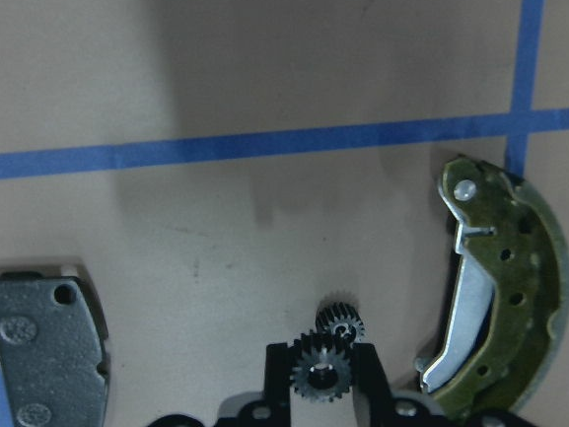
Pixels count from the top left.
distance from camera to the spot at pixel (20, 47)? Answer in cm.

The depth is 16 centimetres.

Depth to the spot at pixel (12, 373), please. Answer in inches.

Depth: 7 inches.

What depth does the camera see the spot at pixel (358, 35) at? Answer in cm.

Roughly 17 centimetres from the viewpoint.

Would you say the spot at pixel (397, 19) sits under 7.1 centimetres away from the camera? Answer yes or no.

No.

